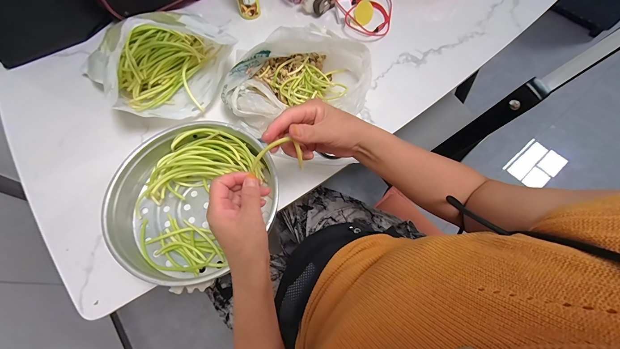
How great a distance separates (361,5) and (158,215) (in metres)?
0.650

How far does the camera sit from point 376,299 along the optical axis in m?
0.264

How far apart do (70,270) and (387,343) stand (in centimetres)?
48.6

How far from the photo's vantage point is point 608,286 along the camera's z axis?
6.39 inches

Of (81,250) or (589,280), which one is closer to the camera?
(589,280)

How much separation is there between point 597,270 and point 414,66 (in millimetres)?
522

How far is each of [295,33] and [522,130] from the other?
60.70 inches

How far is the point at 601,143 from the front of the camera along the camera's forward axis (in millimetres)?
1320

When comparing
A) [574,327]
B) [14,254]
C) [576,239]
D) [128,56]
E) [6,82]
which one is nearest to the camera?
[574,327]

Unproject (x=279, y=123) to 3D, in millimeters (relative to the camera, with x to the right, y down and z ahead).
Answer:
(-34, -56, 292)

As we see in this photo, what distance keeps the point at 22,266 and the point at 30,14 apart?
2.341 feet

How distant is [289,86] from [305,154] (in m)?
0.262

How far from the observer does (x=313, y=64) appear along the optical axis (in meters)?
0.573

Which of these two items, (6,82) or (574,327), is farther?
(6,82)

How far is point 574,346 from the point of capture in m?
0.147

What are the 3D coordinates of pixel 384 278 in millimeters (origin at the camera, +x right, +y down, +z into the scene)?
(80, 110, 280)

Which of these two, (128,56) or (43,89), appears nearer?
(128,56)

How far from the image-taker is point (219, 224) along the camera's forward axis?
11.17 inches

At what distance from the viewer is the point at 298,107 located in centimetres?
30.6

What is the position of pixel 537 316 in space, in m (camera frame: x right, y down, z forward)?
(0.149, 0.093, 0.172)

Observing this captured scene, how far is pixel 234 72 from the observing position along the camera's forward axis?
53.5cm

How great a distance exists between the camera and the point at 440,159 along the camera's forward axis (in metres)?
0.368

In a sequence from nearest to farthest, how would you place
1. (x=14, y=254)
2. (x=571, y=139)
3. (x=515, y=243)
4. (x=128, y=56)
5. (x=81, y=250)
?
(x=515, y=243) → (x=81, y=250) → (x=128, y=56) → (x=14, y=254) → (x=571, y=139)
